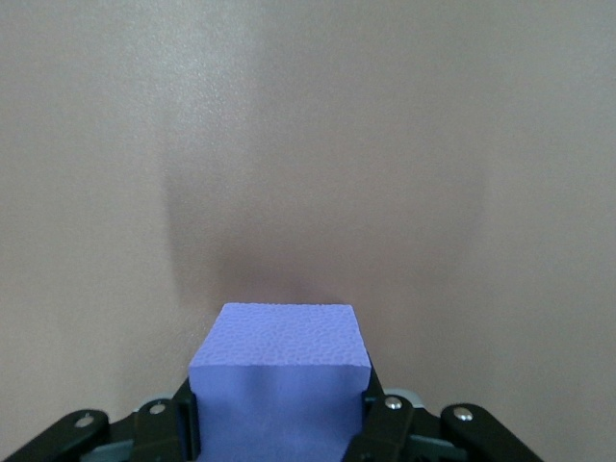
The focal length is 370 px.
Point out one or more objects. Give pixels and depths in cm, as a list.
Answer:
- purple block [280, 376]: 12.0 cm

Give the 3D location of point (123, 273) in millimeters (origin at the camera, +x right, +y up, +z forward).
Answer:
(-85, -19, 168)

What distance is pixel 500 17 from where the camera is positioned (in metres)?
0.16

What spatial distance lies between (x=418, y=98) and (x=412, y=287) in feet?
0.29

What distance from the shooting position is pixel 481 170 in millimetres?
173

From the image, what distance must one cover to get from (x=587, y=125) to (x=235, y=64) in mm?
164

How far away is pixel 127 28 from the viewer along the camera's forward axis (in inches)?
6.06

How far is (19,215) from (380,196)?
16.0 cm

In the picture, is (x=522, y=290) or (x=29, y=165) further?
(x=522, y=290)

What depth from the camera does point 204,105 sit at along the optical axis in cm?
16.0

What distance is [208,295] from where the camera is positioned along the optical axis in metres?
0.17

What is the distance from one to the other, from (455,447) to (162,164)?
5.91 inches

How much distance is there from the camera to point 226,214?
0.17 meters

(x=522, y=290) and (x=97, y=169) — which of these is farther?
(x=522, y=290)

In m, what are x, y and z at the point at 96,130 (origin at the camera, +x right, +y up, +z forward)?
(-0.092, 0.044, 0.159)

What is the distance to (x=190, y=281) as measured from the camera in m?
0.17

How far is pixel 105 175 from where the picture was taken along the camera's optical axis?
162mm
